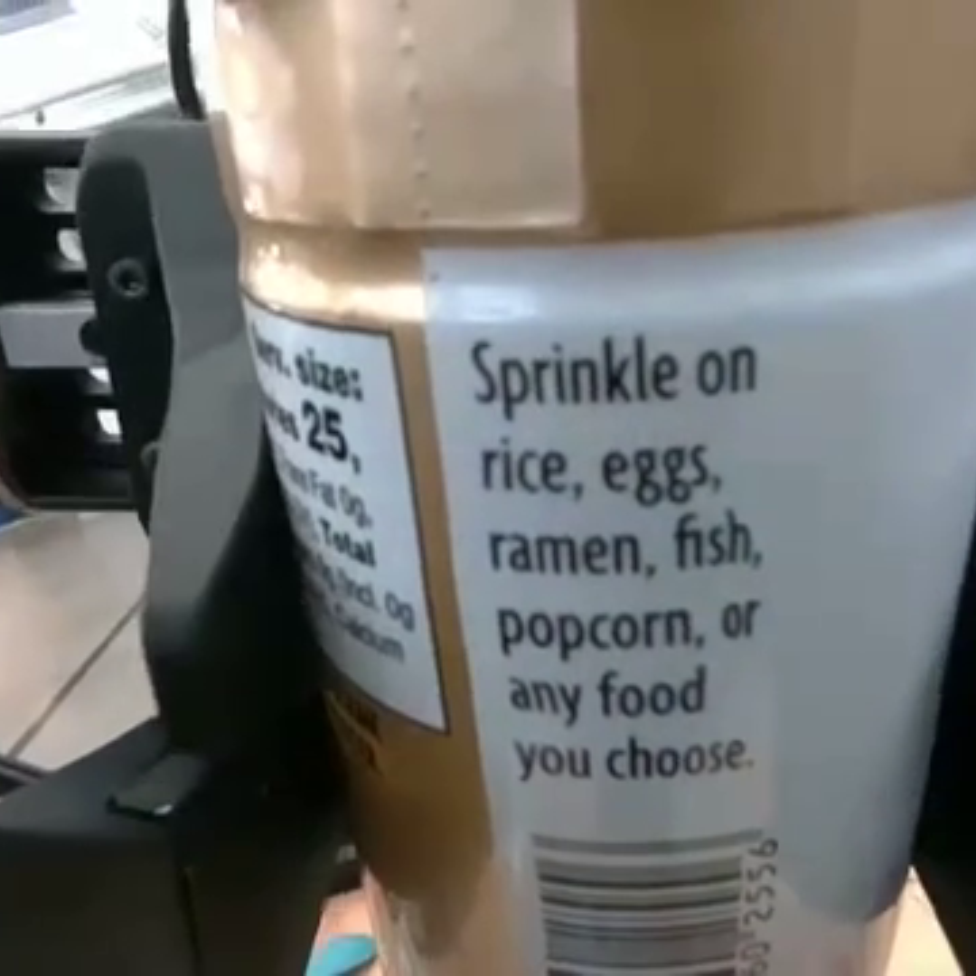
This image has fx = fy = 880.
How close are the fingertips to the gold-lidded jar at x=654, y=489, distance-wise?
Estimated at 0.06 meters.
